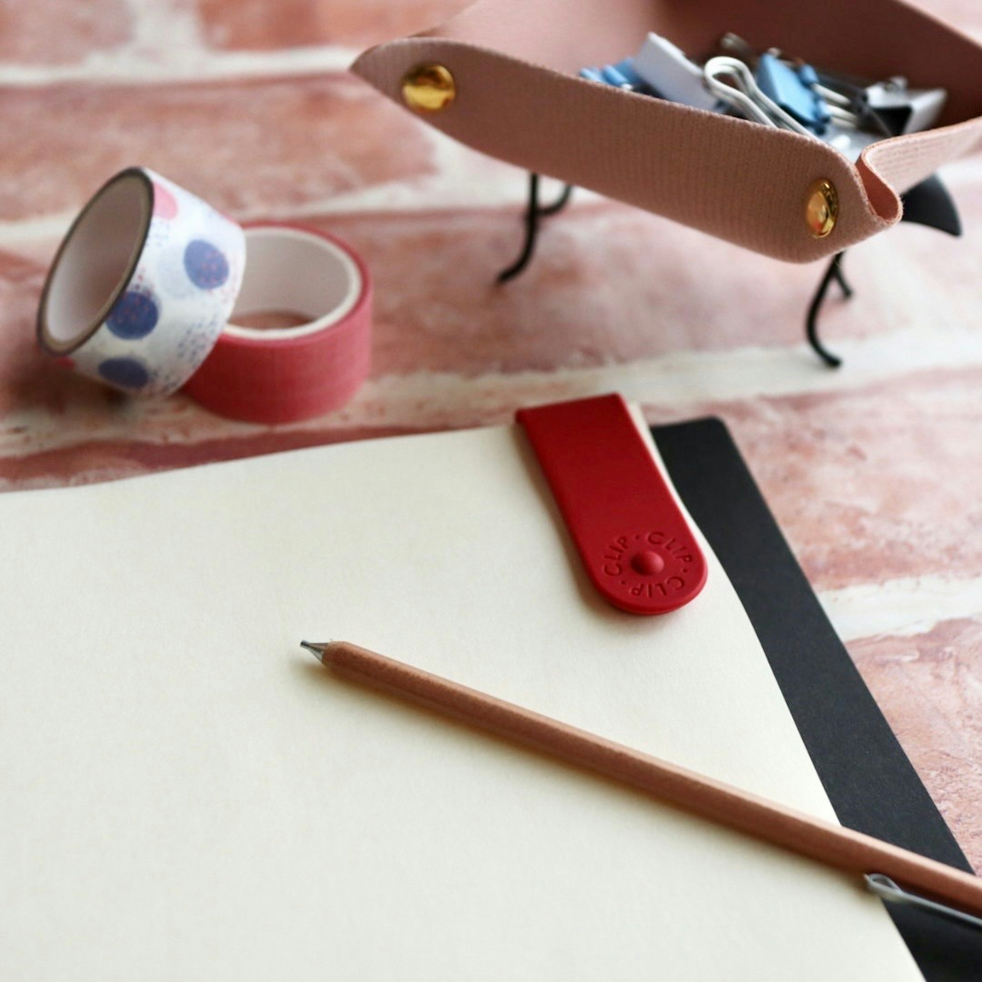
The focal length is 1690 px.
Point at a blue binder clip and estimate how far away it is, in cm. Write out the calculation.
Position in the image: (793, 91)
Edge pixels: (760, 56), (826, 125)
Size in pixels = √((826 − 760)² + (125 − 56)²) = 95 px
Actual size ≈ 1.8 cm
Distance from the camera = focal length × actual size ÷ size in pixels = 1690 × 1.8 ÷ 95 = 32.0 cm
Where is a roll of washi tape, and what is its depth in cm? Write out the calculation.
Position in the image: (141, 285)
Edge pixels: (96, 377), (187, 192)
Size in pixels = √((187 − 96)² + (377 − 192)²) = 206 px
Actual size ≈ 3.7 cm
Distance from the camera = focal length × actual size ÷ size in pixels = 1690 × 3.7 ÷ 206 = 30.4 cm
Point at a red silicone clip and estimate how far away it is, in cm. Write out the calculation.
Position in the image: (616, 504)
Edge pixels: (559, 404), (675, 608)
Size in pixels = √((675 − 559)² + (608 − 404)²) = 235 px
Actual size ≈ 4.1 cm
Distance from the camera = focal length × actual size ÷ size in pixels = 1690 × 4.1 ÷ 235 = 29.5 cm
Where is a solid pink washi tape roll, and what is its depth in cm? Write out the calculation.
Position in the image: (299, 349)
Edge pixels: (251, 420), (334, 238)
Size in pixels = √((334 − 251)² + (420 − 238)²) = 200 px
Actual size ≈ 3.8 cm
Distance from the camera = focal length × actual size ÷ size in pixels = 1690 × 3.8 ÷ 200 = 32.1 cm
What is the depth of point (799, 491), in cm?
31.6
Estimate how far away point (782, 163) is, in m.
0.281
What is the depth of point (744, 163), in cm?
28.6
